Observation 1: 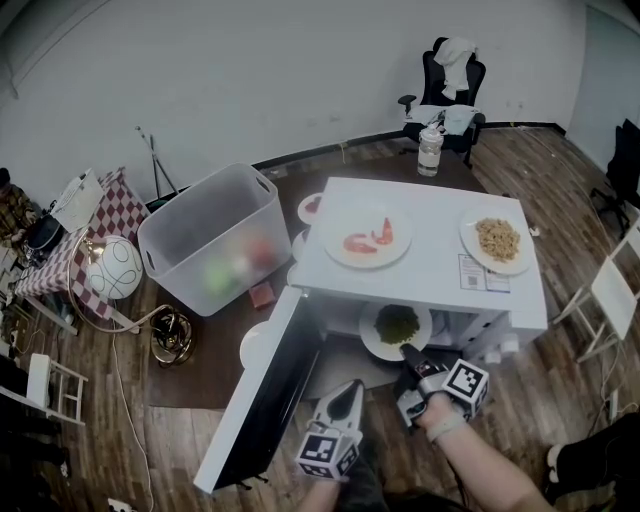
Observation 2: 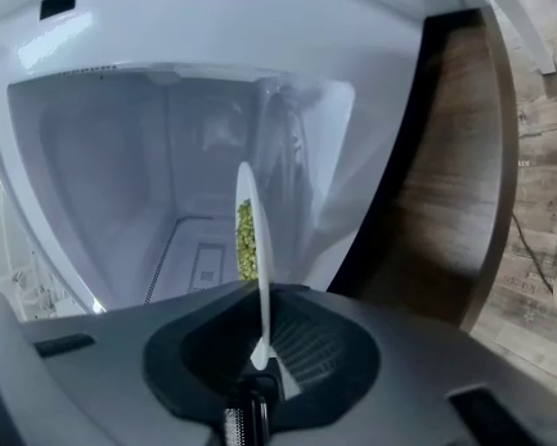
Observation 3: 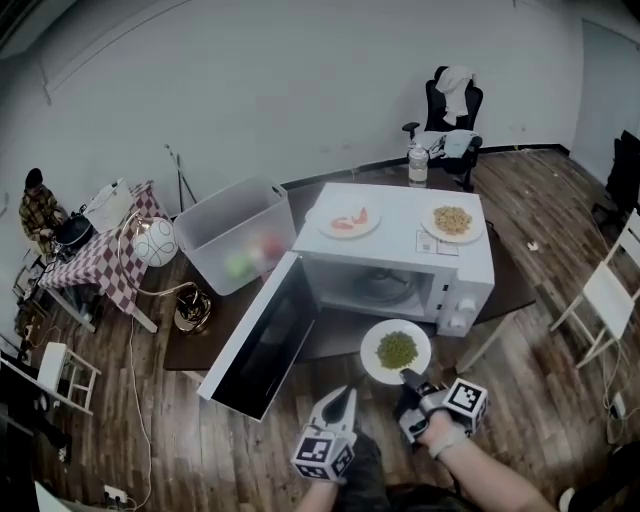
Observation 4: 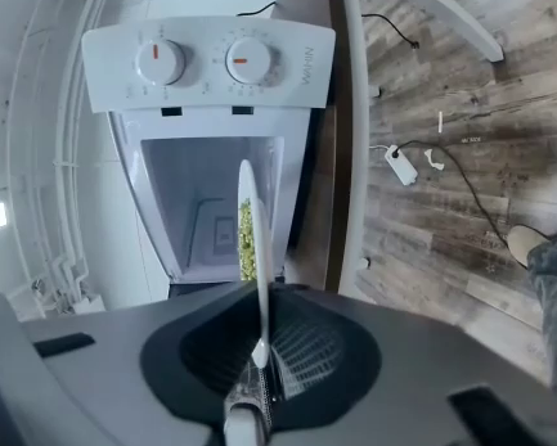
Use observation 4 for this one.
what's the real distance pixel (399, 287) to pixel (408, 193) About 0.533 m.
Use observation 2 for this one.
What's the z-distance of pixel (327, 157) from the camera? Approximately 0.099 m.
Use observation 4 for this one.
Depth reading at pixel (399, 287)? About 1.035 m.
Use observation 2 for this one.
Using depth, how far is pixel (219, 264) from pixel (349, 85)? 0.341 m
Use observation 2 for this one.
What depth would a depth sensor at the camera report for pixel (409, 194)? The camera is 0.100 m from pixel (409, 194).
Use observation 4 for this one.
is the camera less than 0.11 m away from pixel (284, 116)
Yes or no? no
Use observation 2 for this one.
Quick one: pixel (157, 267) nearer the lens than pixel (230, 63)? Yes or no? no
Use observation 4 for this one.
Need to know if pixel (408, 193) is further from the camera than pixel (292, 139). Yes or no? yes
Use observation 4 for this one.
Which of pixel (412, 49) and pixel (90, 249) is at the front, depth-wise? Pixel (412, 49), by the look of it.
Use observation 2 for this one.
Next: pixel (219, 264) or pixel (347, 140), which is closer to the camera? Pixel (347, 140), by the look of it.
